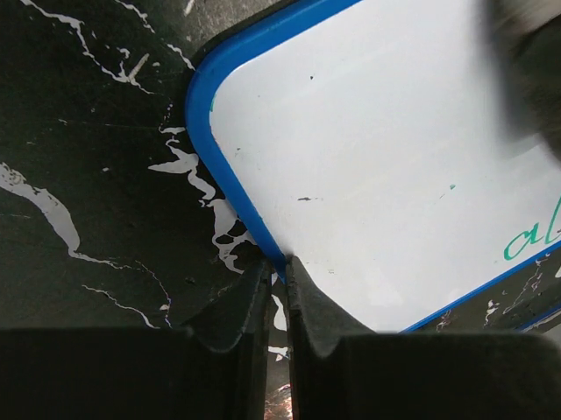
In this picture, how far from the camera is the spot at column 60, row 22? approximately 7.7 centimeters
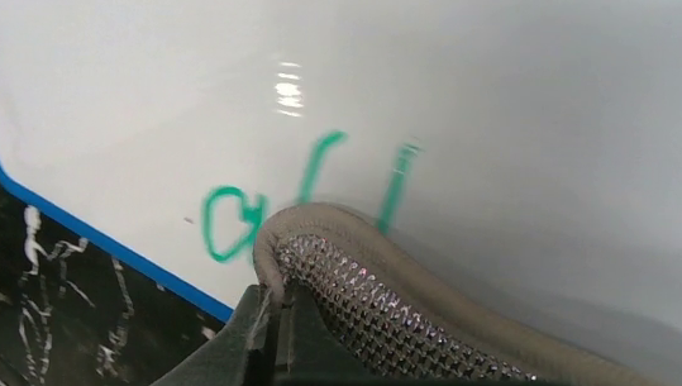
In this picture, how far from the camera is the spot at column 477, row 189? approximately 12.5 centimeters
